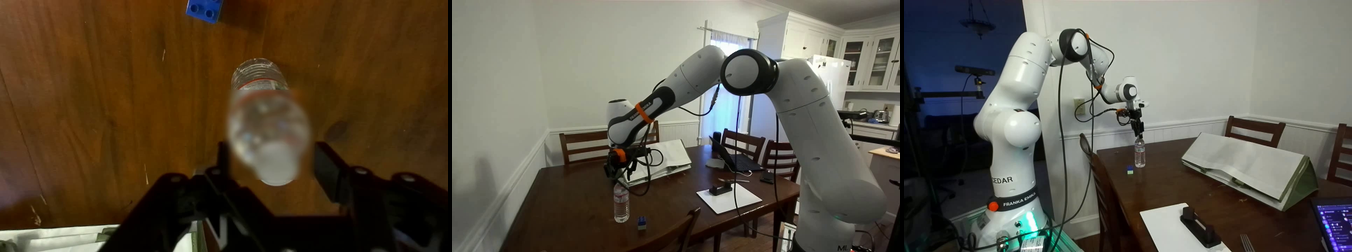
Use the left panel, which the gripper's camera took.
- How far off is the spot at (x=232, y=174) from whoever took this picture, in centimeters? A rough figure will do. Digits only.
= 42
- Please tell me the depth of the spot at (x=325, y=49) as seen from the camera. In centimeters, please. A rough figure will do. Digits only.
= 32
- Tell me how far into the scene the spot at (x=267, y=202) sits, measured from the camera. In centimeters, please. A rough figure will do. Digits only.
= 45
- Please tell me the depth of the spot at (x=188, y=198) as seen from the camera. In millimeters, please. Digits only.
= 113
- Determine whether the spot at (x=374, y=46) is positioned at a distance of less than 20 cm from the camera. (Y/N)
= N
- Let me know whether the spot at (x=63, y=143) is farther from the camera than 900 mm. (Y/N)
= N
